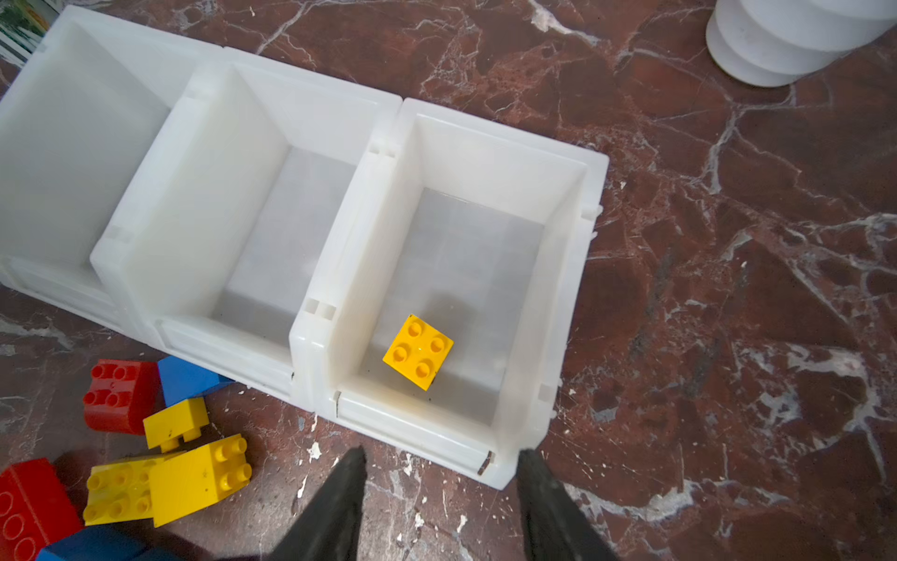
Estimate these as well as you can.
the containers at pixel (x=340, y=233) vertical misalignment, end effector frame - 3.3 cm up
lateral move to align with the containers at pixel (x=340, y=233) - 4.9 cm to the left
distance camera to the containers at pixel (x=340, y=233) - 16.9 cm
